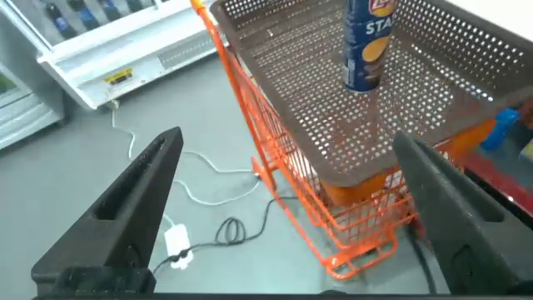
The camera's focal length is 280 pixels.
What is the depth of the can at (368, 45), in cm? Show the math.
Physical span: about 6.0 cm
Edge pixels: (343, 44), (386, 46)
Span in the image = sqrt((386 - 343)^2 + (46 - 44)^2) = 43 px
Distance from the camera = focal length * physical span / span in the image = 280 * 6.0 / 43 = 39.1 cm
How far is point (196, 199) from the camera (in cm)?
122.8
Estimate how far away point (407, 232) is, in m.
1.01
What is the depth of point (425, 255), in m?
0.96
